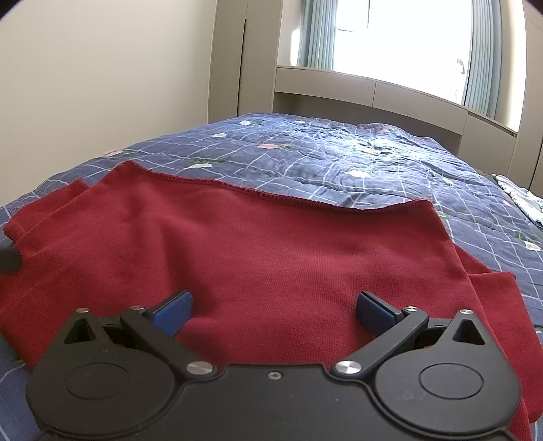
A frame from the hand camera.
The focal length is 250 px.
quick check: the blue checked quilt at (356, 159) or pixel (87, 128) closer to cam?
Going with the blue checked quilt at (356, 159).
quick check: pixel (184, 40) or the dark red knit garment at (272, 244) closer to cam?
Going with the dark red knit garment at (272, 244).
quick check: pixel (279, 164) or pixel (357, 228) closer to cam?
Going with pixel (357, 228).
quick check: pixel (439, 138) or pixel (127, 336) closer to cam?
Going with pixel (127, 336).
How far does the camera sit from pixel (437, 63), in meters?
Pixel (437, 63) sits about 1.465 m away.
